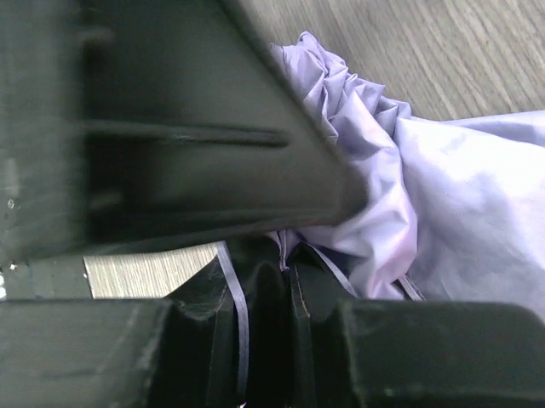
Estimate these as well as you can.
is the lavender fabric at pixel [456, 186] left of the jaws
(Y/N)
N
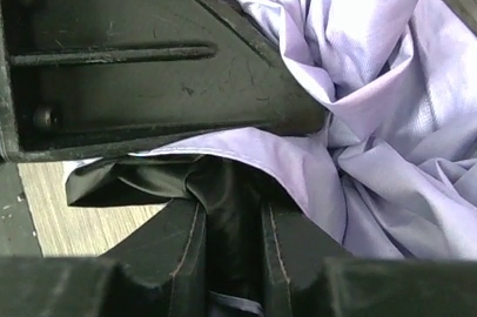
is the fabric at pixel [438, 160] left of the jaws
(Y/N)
N
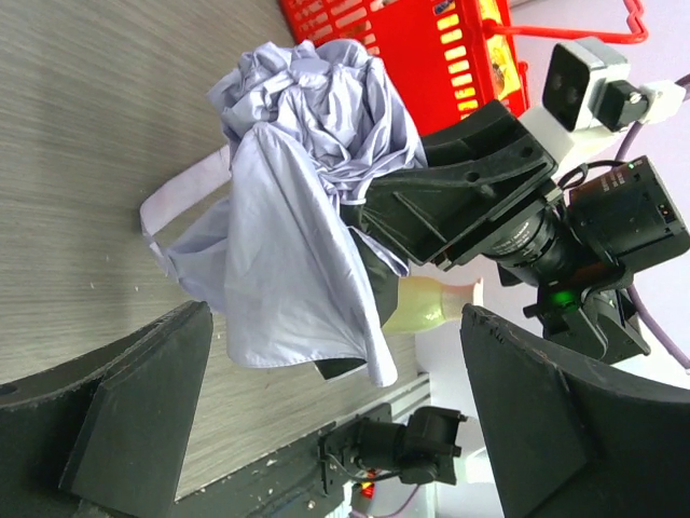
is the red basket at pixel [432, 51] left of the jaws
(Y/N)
N
